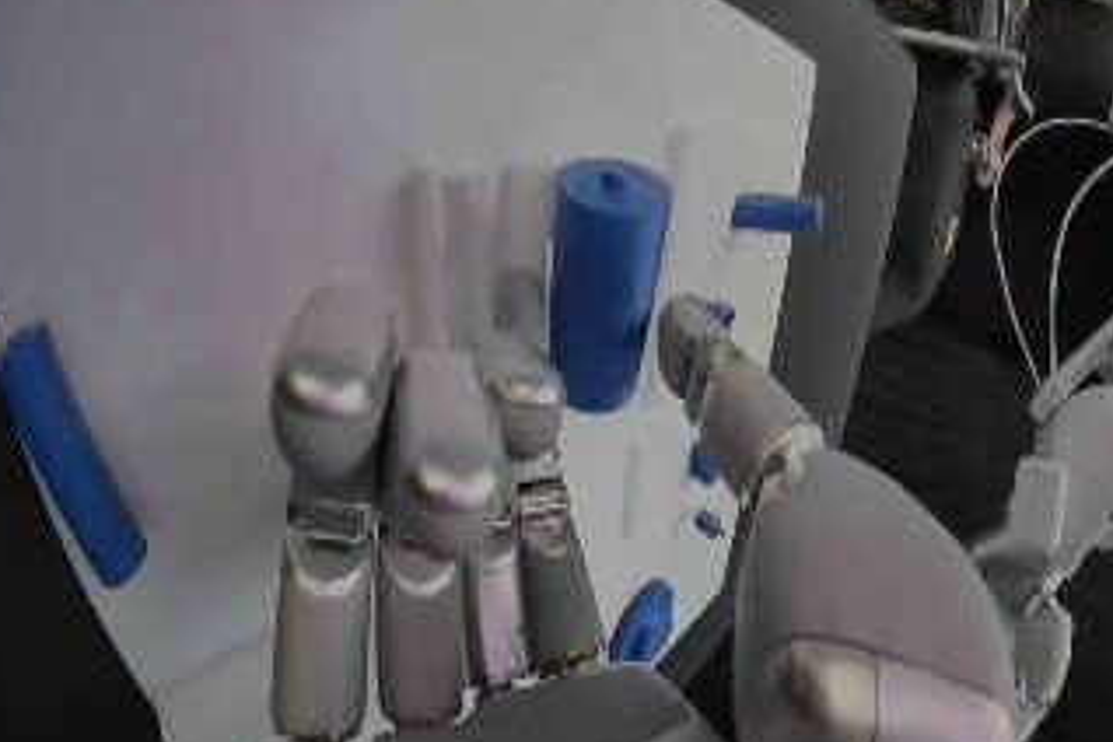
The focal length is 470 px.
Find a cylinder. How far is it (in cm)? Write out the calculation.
Location: (610, 278)
Edges: (550, 284), (659, 289)
Size in the image = √((659 − 550)² + (289 − 284)²) = 109 px
True size ≈ 3.3 cm
Depth = focal length × true size ÷ size in the image = 470 × 3.3 ÷ 109 = 14.2 cm
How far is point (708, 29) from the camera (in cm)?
18.2
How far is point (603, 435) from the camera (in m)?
0.215
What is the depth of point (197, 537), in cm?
9.9
